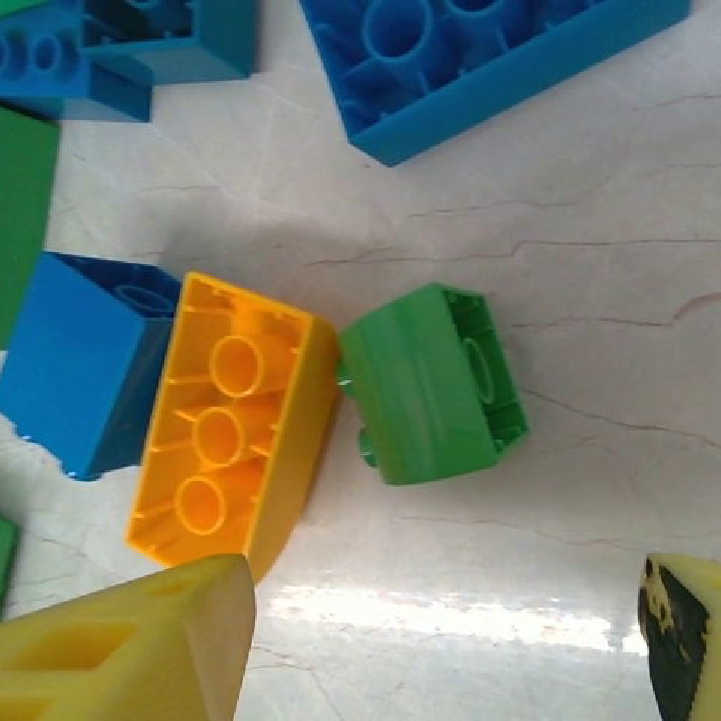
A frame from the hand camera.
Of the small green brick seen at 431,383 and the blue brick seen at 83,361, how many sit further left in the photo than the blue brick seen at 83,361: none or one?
none
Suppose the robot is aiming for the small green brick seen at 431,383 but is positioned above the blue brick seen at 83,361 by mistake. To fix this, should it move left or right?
right
